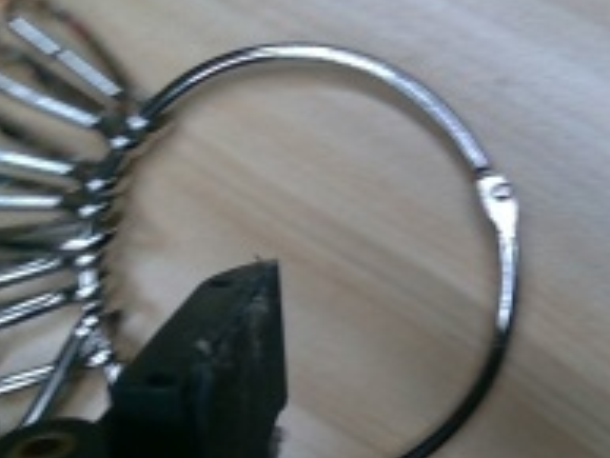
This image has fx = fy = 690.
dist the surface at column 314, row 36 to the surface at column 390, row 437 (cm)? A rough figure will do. 8 cm
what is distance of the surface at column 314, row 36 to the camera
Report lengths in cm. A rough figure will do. 15 cm
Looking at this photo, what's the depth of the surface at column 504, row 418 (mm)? 129 mm
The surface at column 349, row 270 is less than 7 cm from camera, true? No
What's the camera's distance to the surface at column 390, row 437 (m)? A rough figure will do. 0.13 m
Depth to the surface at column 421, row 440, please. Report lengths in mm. 131 mm
